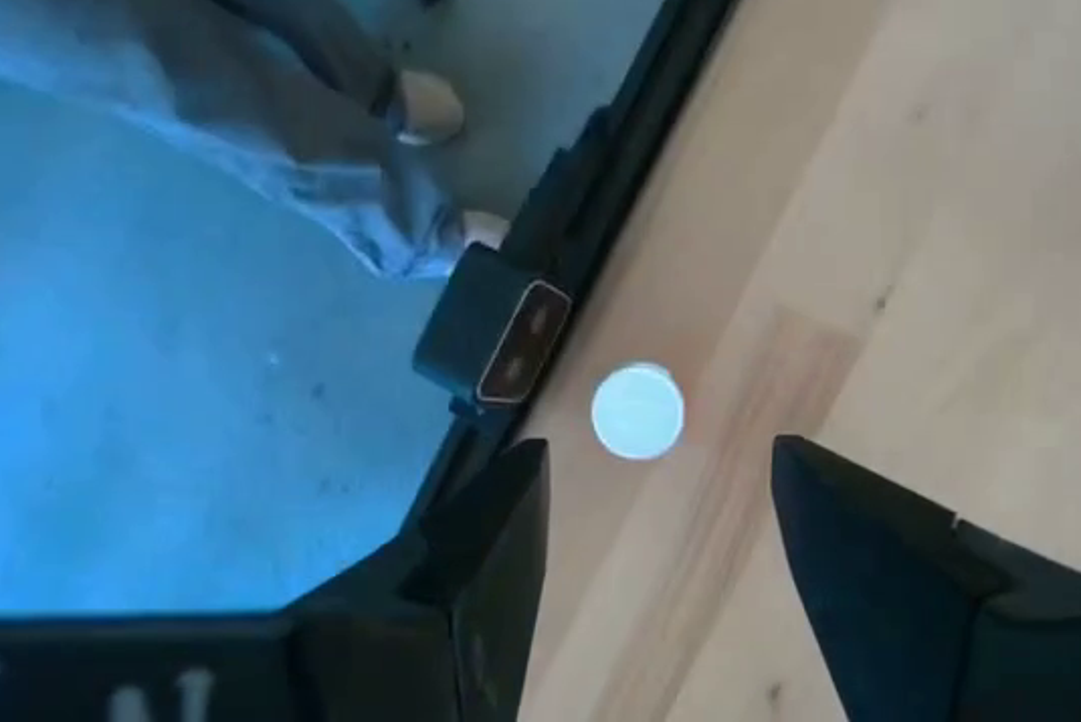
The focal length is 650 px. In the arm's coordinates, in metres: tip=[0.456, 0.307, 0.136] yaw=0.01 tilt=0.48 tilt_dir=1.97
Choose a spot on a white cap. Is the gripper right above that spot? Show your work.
White cap: at (639, 407)
Where the gripper would land: (708, 433)
Offset right in the picture ≈ -0.017 m
Offset up in the picture ≈ 0.009 m
Picture right, in the arm's axes = (cos(yaw), sin(yaw)) = (cos(0.01), sin(0.01)) = (1.000, 0.010)
Picture up, in the arm's axes = (-sin(yaw), cos(yaw)) = (-0.010, 1.000)
Move = offset right × picture right + offset up × picture up = -0.017 × (1.000, 0.010) + 0.009 × (-0.010, 1.000) = (-0.017, 0.009) m
Goal = tip + move = (0.456, 0.307) + (-0.017, 0.009) = (0.439, 0.316) m
Distance to move = √((-0.017)² + 0.009²) = 0.019 m
Lined up (within 0.02 m)? 0.019 < 0.02, so yes
